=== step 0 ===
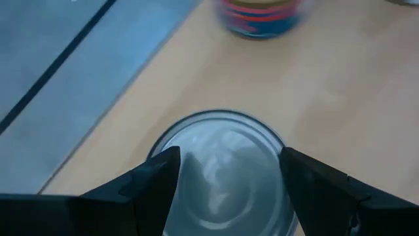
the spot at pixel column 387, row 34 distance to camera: 148 millimetres.
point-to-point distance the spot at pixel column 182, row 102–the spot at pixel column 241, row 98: 44 millimetres.
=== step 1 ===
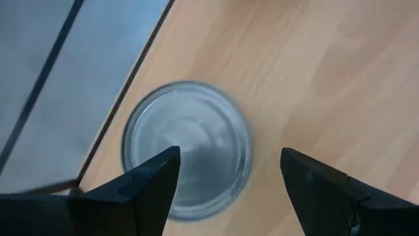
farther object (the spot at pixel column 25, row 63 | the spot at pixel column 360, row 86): The spot at pixel column 25, row 63.
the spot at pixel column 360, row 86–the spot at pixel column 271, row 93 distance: 56 millimetres.
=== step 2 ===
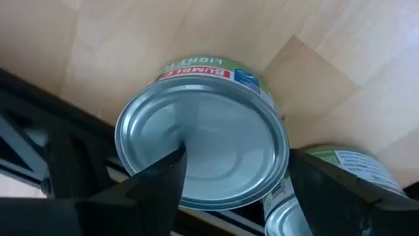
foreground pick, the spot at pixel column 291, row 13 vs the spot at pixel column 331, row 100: The spot at pixel column 291, row 13.
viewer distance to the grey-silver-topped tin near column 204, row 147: 105 millimetres.
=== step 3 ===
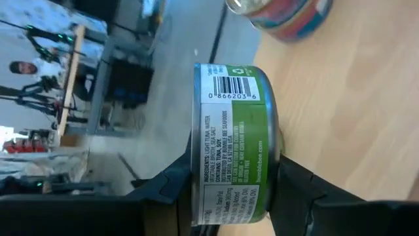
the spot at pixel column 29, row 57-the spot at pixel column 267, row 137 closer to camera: The spot at pixel column 267, row 137.
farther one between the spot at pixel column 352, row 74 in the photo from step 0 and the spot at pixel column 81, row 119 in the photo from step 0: The spot at pixel column 81, row 119 in the photo from step 0.
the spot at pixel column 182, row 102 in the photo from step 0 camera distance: 162 millimetres.
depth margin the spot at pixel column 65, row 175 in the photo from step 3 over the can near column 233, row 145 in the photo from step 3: 3526 millimetres.
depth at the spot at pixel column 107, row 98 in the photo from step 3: 2443 millimetres.
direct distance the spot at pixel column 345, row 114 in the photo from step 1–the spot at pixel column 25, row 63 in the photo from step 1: 1479 millimetres.
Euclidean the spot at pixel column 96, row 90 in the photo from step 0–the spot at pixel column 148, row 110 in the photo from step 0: 994 millimetres.
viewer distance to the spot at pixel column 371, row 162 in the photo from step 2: 128 millimetres.
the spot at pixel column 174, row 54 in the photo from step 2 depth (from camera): 115 millimetres.
